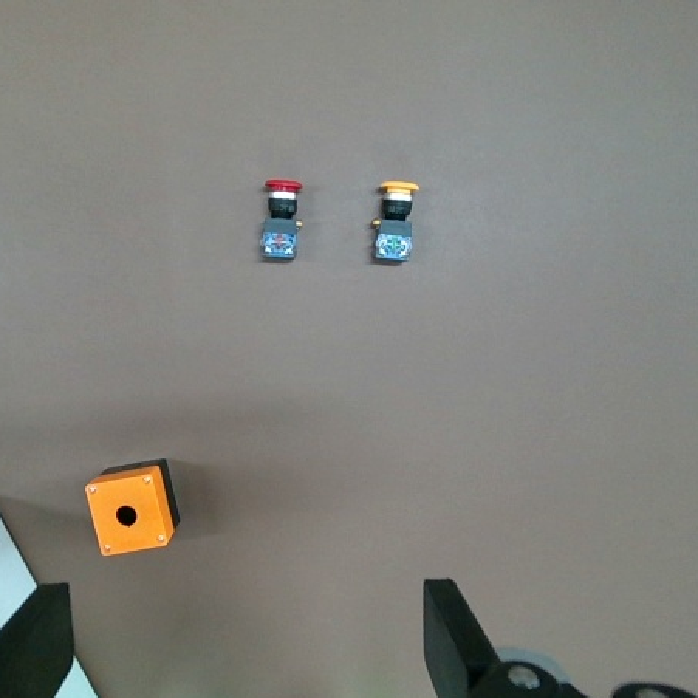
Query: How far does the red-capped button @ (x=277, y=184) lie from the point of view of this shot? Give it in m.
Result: 0.596 metres.
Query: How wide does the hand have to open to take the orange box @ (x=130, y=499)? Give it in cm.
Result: 8.7 centimetres.
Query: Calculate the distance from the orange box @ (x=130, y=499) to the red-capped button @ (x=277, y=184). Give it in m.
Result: 0.350 metres.
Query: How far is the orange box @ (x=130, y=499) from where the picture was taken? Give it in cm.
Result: 61.1 centimetres.
